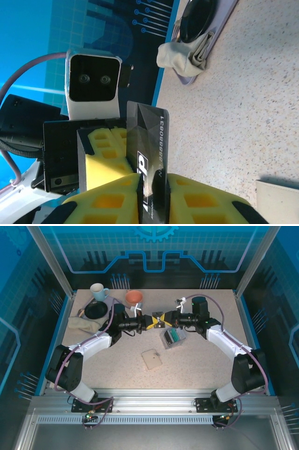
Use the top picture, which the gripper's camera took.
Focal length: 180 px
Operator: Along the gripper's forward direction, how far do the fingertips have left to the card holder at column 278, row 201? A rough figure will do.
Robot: Something like 4 in.
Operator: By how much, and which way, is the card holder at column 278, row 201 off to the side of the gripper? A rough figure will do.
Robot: 7 in to the right, approximately.
